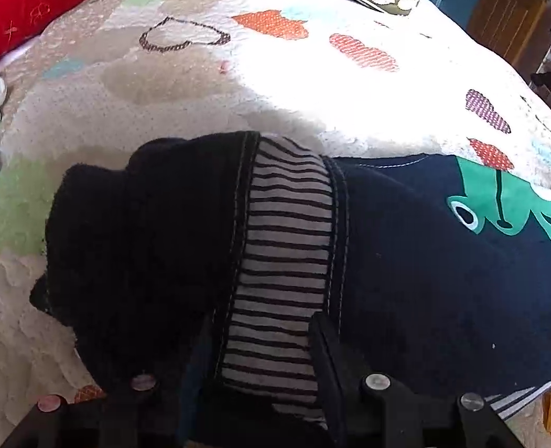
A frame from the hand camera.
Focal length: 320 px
The segment joining the quilt located at (169, 103) and the pants located at (394, 260) has a length of 19.0 centimetres.
The z-distance from the camera to the striped cuff located at (284, 260) is 12.8 centimetres.
Of the quilt located at (169, 103) and the pants located at (394, 260), nearest the camera position is the pants.
Compared with the point at (336, 363), the point at (411, 169) is farther from the lens by 10.8 centimetres.
